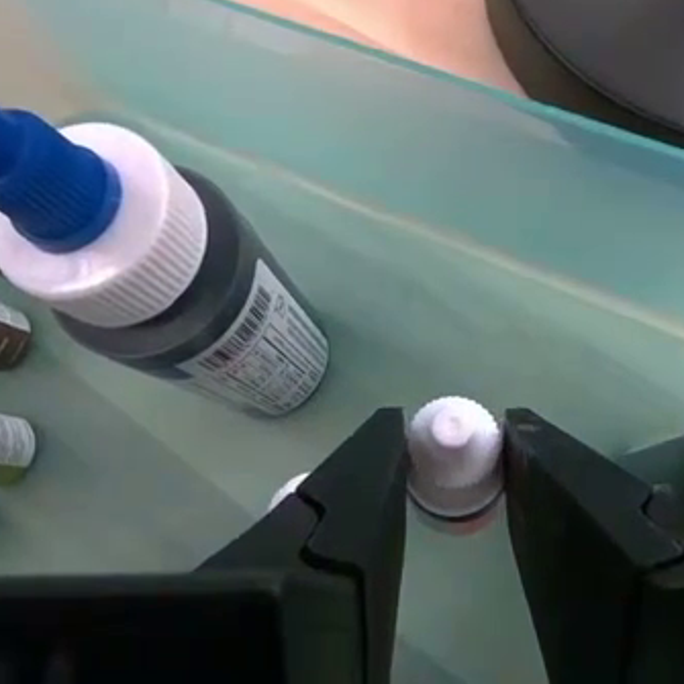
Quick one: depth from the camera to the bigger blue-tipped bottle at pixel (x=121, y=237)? Approx. 0.089m
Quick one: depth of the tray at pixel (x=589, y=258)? Approx. 0.180m
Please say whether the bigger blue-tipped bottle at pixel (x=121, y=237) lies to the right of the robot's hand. No
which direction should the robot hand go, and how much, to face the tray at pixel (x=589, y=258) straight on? 0.041m to the right, 0.009m up
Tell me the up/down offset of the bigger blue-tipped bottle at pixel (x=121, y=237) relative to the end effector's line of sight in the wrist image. 0.035m up
